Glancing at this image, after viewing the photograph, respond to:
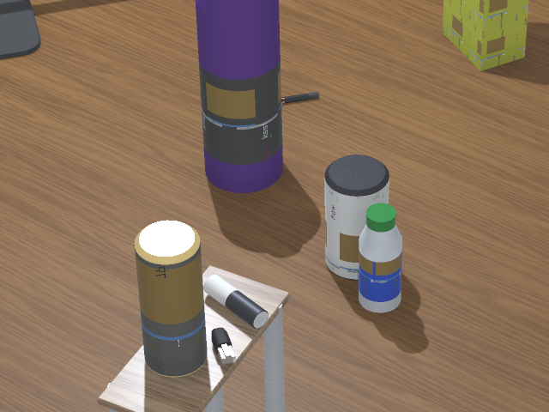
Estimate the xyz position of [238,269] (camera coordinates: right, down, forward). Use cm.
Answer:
(-3.9, 6.7, 206.9)

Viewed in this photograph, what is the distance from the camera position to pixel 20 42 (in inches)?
93.87

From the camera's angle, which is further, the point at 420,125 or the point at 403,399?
the point at 420,125

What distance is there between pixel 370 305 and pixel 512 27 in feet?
1.555

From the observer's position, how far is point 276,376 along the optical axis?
1.754 m

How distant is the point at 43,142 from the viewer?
224.5 centimetres

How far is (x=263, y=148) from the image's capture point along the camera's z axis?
2.135m

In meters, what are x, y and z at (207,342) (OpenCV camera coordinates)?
(-0.058, 0.116, 1.672)

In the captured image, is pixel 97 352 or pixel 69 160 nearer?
pixel 97 352

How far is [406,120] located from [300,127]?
0.402ft

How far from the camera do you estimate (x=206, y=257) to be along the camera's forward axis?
2085 mm

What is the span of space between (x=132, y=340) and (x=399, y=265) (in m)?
0.282

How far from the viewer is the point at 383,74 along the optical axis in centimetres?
233.3

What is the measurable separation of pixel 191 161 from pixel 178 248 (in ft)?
2.152

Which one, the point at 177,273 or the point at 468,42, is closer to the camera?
the point at 177,273

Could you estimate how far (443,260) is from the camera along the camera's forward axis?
207.2cm

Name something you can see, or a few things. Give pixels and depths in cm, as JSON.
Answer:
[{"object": "battery", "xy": [235, 301], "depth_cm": 168.6}]

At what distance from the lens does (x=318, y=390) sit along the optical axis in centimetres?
192.7
